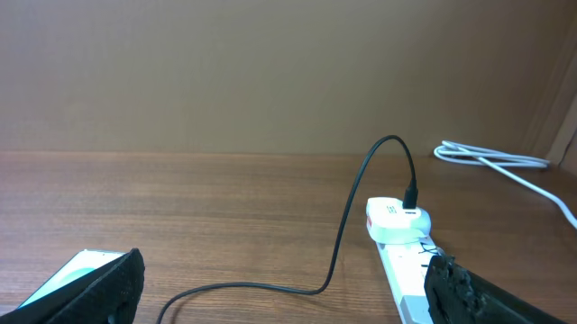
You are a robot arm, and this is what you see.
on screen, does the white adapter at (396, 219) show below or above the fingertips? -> Above
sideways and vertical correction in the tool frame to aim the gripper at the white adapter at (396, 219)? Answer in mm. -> Right by 128mm; down by 132mm
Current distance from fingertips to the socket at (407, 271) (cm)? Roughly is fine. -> About 26cm
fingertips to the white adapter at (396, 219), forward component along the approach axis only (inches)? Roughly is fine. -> About 8in
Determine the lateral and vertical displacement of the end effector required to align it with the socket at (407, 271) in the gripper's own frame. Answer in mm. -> Right by 129mm; down by 164mm
